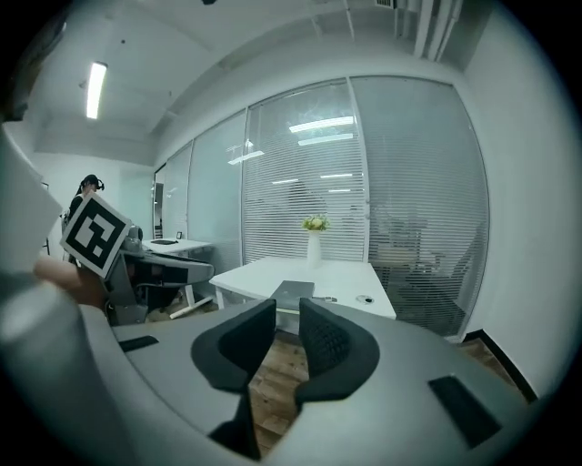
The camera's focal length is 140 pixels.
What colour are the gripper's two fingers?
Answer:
The gripper's two fingers are black.
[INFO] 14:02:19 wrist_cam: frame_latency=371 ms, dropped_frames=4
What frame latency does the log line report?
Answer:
371 ms
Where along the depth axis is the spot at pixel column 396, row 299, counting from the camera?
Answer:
Approx. 78.8 centimetres
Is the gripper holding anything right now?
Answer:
No, the gripper's jaws are open with nothing between them.
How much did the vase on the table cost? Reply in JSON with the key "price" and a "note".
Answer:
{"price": null, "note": "The photo can't show what the vase cost."}
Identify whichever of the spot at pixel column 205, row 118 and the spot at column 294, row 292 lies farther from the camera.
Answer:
The spot at pixel column 205, row 118
